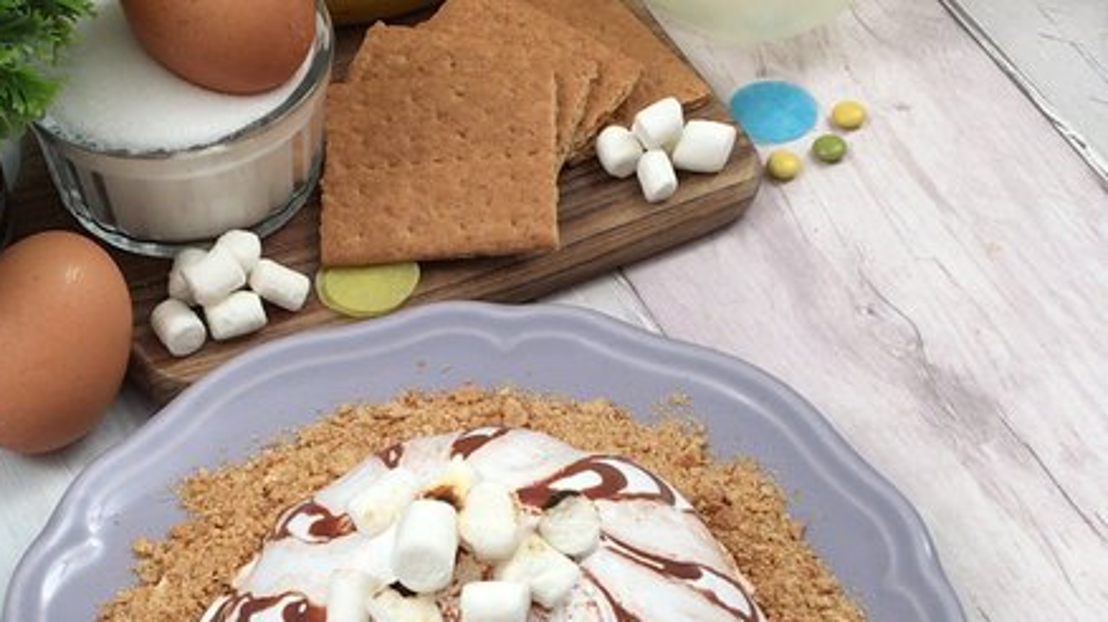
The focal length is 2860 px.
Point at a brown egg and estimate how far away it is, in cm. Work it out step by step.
Pixel: (41, 342)
Edge pixels: (6, 446), (79, 236)
Span in pixels = √((79 - 6)² + (446 - 236)²) = 222 px
True span ≈ 6.0 cm
Depth = focal length × true span / span in pixels = 2860 × 6.0 / 222 = 77.3 cm
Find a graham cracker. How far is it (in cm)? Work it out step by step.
Pixel: (441, 158)
Edge pixels: (322, 206), (552, 109)
Span in pixels = √((552 - 322)² + (206 - 109)²) = 250 px
True span ≈ 7.4 cm
Depth = focal length × true span / span in pixels = 2860 × 7.4 / 250 = 84.7 cm
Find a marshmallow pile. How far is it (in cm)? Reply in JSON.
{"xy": [438, 565], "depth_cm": 67.0}
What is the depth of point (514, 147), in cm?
84.4
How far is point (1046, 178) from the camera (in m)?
0.891
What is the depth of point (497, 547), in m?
0.677
